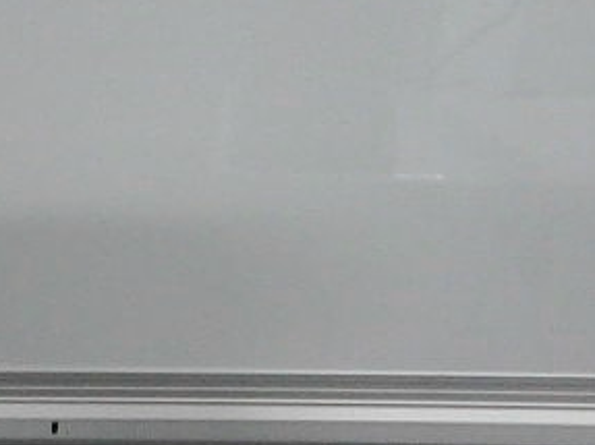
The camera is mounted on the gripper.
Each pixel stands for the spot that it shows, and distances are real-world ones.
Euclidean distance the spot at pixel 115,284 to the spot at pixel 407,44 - 80 millimetres
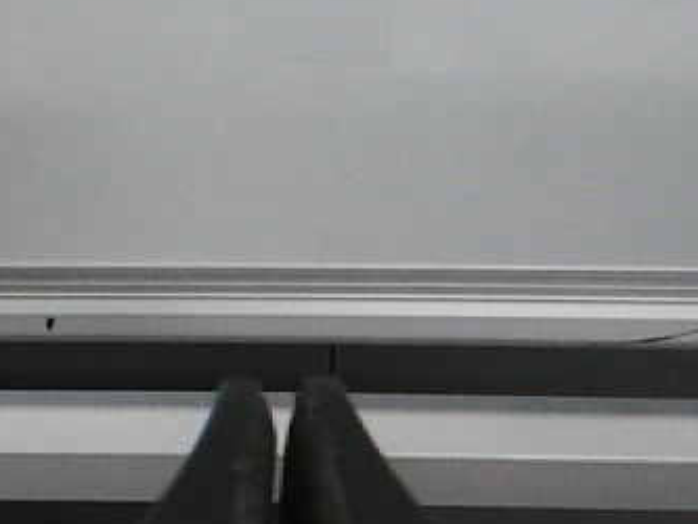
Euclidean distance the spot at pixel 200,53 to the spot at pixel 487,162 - 62 millimetres
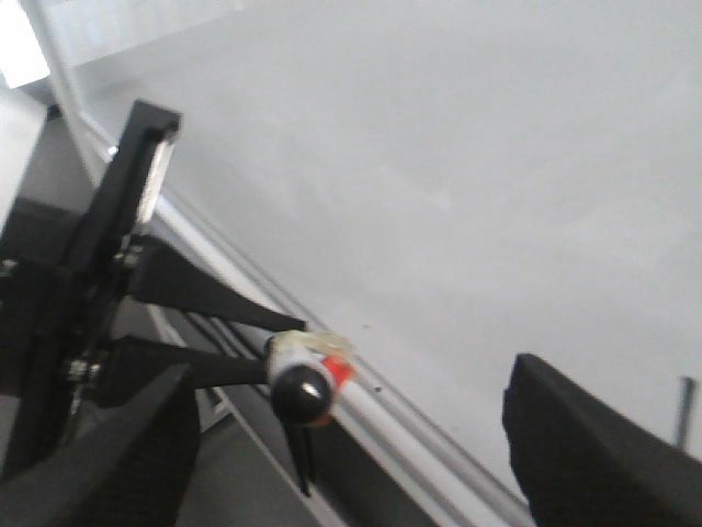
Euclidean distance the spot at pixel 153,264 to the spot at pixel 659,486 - 178 millimetres
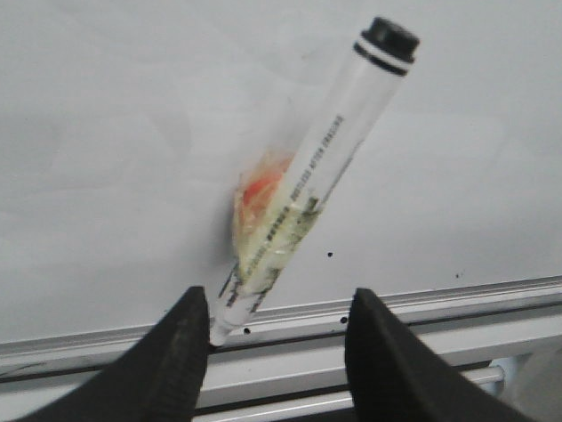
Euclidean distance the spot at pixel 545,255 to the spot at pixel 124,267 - 201 millimetres
